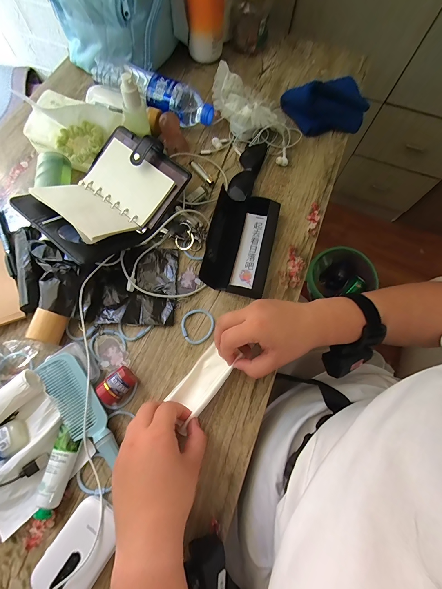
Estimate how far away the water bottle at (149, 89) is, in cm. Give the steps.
Opposite edges: (96, 61), (213, 121)
True size ~ 24.0 cm
Size in pixels = sqrt((213 - 96)**2 + (121 - 61)**2) = 131 px
Focal length ~ 270 px
Depth = focal length * true size / size in pixels = 270 * 24.0 / 131 = 49.5 cm
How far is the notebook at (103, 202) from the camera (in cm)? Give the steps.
Opposite edges: (48, 239), (170, 158)
True size ~ 22.0 cm
Size in pixels = sqrt((170 - 48)**2 + (239 - 158)**2) = 146 px
Depth = focal length * true size / size in pixels = 270 * 22.0 / 146 = 40.7 cm
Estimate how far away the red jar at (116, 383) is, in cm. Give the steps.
Opposite edges: (100, 401), (133, 372)
True size ~ 5.5 cm
Size in pixels = sqrt((133 - 100)**2 + (401 - 372)**2) = 44 px
Depth = focal length * true size / size in pixels = 270 * 5.5 / 44 = 33.8 cm
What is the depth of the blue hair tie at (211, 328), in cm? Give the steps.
Opposite edges: (197, 309), (197, 345)
True size ~ 5.2 cm
Size in pixels = 345 - 309 = 36 px
Depth = focal length * true size / size in pixels = 270 * 5.2 / 36 = 39.0 cm
